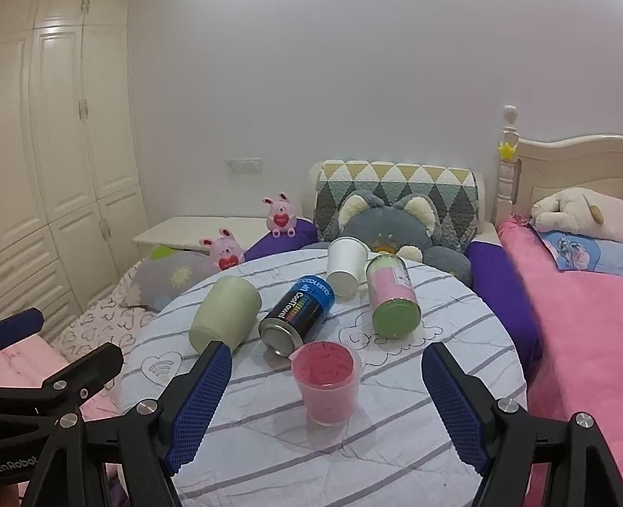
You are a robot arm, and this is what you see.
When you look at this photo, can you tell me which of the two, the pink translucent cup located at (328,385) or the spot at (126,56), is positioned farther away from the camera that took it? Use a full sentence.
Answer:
Looking at the pink translucent cup located at (328,385) and the spot at (126,56), the one further back is the spot at (126,56).
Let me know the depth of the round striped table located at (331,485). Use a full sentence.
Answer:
The depth of the round striped table located at (331,485) is 20 cm.
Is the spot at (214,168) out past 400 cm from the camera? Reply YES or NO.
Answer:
NO.
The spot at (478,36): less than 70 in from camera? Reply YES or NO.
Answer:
YES.
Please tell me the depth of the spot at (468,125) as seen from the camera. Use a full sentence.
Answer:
The spot at (468,125) lies at roughly 105 cm from the camera.
